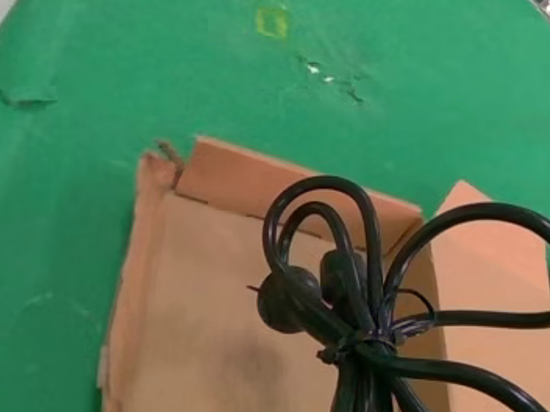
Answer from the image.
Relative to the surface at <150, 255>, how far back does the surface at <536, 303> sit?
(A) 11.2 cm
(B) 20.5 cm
(A) 11.2 cm
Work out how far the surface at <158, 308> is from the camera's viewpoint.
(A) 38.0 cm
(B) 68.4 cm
(A) 38.0 cm
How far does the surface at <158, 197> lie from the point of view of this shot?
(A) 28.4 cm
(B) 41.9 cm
(B) 41.9 cm
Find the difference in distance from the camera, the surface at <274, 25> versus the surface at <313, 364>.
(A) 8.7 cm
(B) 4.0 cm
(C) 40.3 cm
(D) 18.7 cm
(D) 18.7 cm
